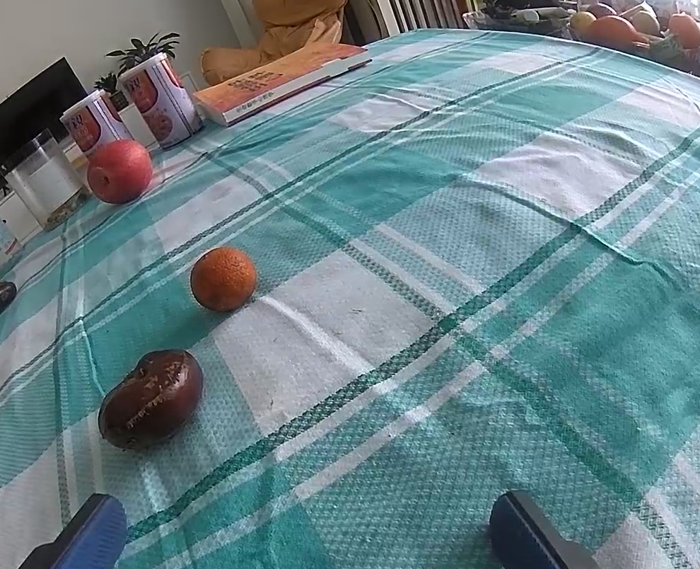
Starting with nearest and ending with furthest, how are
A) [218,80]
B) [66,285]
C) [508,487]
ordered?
[508,487] → [66,285] → [218,80]

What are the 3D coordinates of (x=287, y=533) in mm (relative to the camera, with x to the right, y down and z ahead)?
(-18, 74, 114)

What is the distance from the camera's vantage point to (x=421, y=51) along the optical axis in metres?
0.504

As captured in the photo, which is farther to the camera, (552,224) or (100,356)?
(100,356)

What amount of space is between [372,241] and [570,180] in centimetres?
11.4

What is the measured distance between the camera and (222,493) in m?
0.128

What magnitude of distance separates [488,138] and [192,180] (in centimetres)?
24.8

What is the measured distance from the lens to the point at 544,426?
0.117 metres

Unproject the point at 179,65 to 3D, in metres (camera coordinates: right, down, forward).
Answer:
(-1.035, -1.482, 2.434)

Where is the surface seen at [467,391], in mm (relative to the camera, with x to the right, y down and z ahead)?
(39, 34, 135)

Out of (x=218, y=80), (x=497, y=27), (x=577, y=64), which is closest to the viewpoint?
(x=577, y=64)

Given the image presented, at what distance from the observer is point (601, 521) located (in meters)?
0.090

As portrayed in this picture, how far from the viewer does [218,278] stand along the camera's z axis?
19.5 cm

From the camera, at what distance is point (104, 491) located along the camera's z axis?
14.1 centimetres

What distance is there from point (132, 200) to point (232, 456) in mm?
345

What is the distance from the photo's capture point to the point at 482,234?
19.4 cm

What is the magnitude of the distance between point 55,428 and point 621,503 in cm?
24.6

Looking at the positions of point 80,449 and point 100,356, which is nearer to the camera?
point 80,449

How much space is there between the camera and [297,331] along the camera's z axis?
179 millimetres

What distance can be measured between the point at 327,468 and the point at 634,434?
0.323ft

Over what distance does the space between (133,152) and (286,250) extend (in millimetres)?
255

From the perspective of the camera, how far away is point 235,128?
450mm

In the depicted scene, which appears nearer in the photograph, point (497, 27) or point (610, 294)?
point (610, 294)
